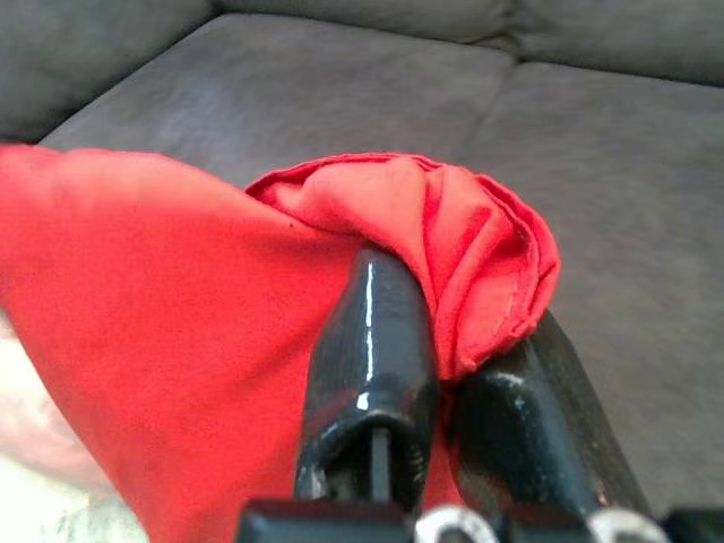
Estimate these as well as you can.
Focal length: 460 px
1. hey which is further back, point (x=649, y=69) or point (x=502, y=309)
The more distant is point (x=649, y=69).
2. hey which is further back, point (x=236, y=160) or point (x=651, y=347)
The more distant is point (x=236, y=160).
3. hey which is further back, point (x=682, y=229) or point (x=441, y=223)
The more distant is point (x=682, y=229).
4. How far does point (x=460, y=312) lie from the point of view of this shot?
Close to 64 millimetres.
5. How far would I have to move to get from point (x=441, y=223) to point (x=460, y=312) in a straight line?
I'd say 14 millimetres.
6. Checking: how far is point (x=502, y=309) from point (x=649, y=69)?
Around 556 millimetres.
